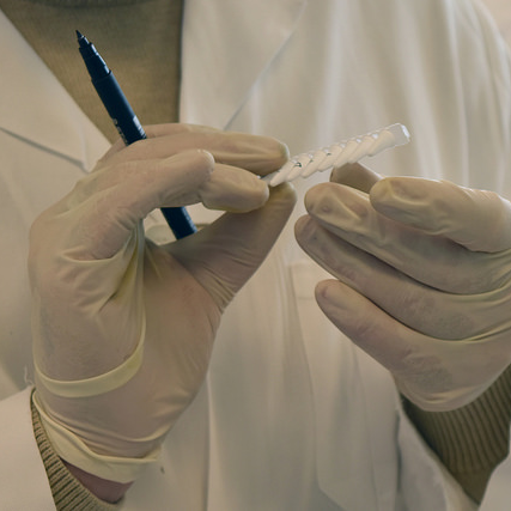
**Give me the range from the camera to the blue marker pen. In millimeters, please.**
roughly 586mm

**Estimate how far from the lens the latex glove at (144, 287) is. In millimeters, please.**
roughly 610mm

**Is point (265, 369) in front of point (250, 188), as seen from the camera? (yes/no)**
no

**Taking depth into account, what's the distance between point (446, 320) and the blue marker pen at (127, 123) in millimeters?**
roughly 212mm

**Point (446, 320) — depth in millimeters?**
roughly 591mm

